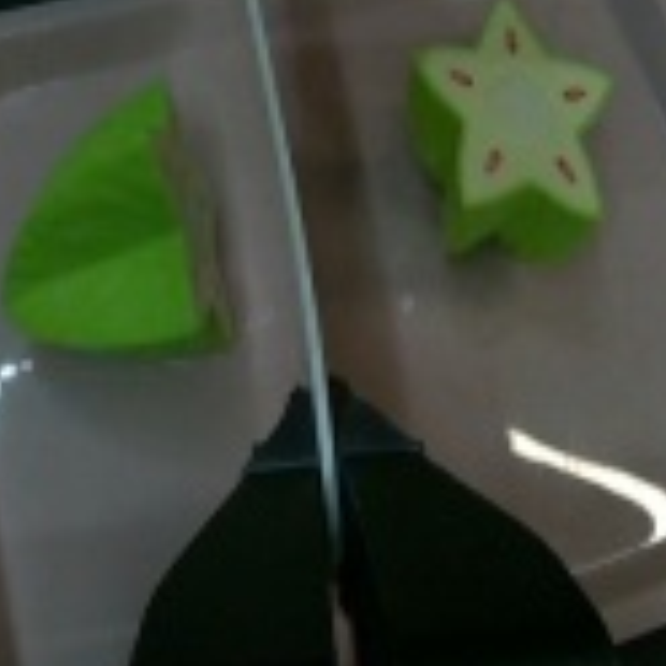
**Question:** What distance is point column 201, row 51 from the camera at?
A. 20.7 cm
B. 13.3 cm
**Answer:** A

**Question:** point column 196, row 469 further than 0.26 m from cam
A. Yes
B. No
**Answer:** B

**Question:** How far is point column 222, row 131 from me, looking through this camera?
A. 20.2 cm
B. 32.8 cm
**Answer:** A

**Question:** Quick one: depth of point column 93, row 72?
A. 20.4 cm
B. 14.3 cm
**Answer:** A

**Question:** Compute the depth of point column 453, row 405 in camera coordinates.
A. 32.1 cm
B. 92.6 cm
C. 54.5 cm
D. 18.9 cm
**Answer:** D

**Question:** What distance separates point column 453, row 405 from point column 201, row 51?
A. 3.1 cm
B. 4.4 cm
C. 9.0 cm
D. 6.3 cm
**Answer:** C

